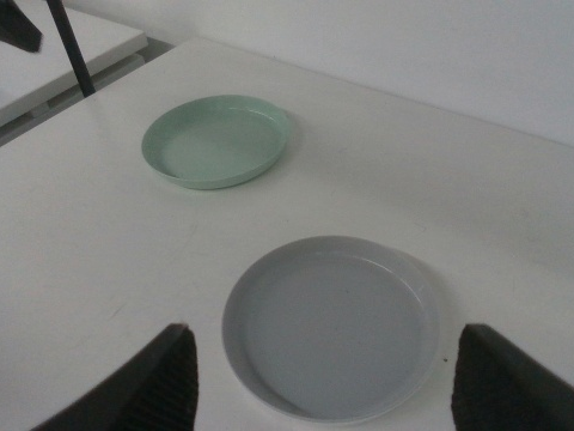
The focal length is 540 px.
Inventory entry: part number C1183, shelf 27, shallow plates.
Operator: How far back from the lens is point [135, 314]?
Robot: 51.1cm
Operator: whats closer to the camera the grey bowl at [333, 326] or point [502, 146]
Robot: The grey bowl at [333, 326]
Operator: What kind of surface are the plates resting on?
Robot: A plain white surface
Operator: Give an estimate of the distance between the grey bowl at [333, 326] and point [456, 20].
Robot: 40.4cm
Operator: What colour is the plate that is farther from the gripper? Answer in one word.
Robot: Green
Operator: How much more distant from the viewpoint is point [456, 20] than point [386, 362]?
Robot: 20.1cm
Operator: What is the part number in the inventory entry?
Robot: C1183
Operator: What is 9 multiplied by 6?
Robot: 54
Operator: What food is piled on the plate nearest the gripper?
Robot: None, that plate is empty.
